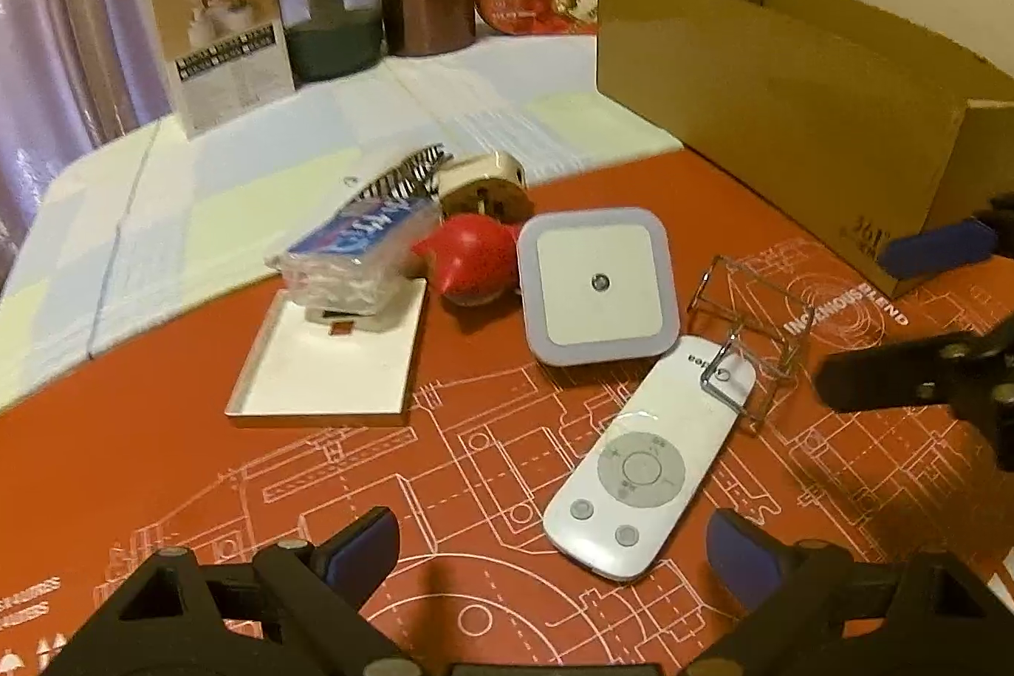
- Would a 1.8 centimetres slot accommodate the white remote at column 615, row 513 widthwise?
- Nope
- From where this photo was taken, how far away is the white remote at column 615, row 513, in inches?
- Depth: 7.4 inches.
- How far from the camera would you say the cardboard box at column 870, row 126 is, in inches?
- Estimated at 9.6 inches.
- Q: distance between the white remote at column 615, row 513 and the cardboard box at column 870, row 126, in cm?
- 24.7 centimetres or so.
